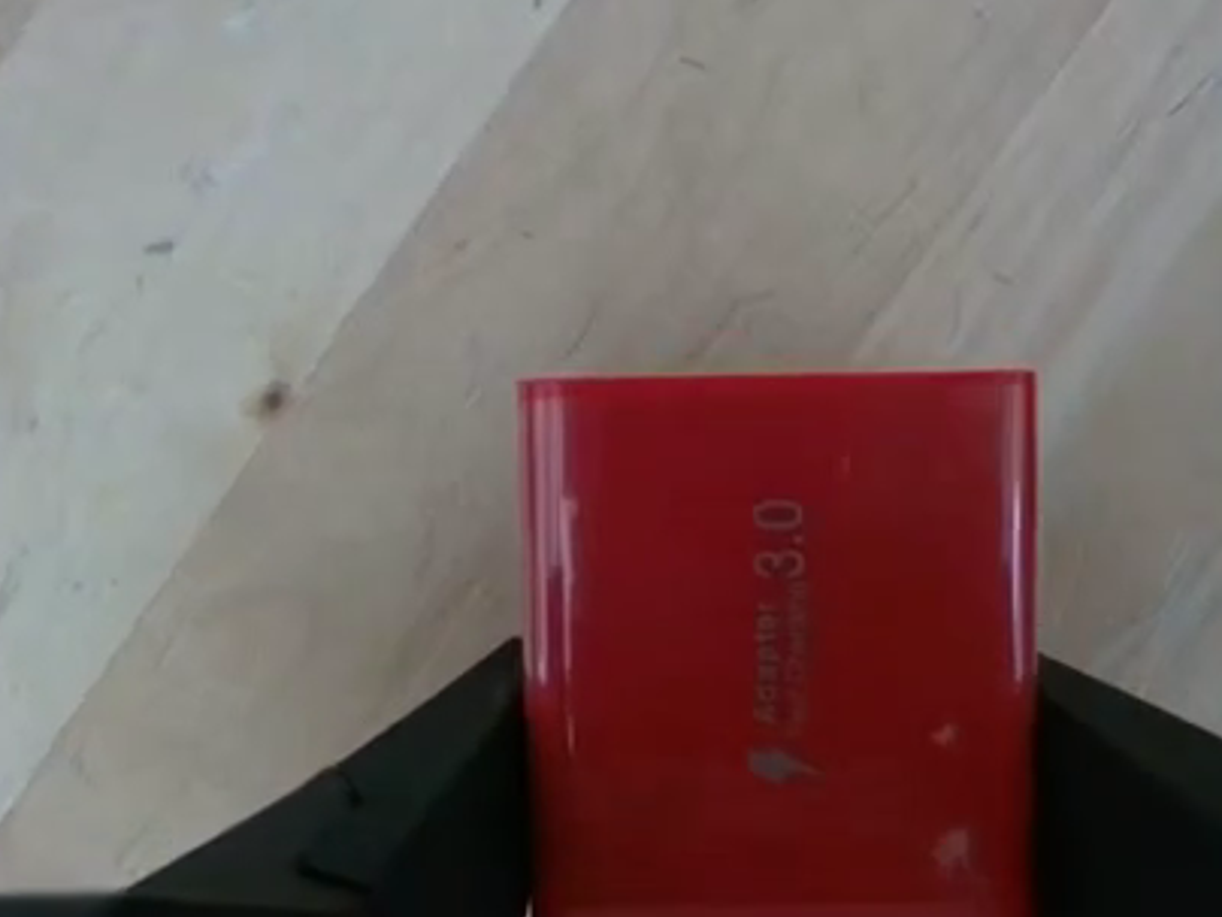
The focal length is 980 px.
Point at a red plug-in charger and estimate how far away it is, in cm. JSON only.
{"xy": [781, 522], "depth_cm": 8.3}
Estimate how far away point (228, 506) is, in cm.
10.4
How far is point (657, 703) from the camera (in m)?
0.08
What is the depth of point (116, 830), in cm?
10.8
